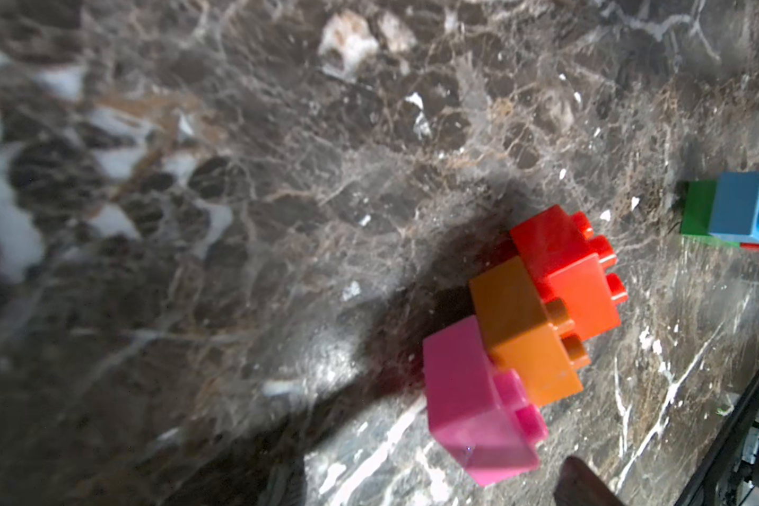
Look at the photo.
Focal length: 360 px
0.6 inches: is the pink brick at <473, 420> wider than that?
yes
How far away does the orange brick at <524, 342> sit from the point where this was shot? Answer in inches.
3.8 inches
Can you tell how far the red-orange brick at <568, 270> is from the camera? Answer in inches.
4.1 inches
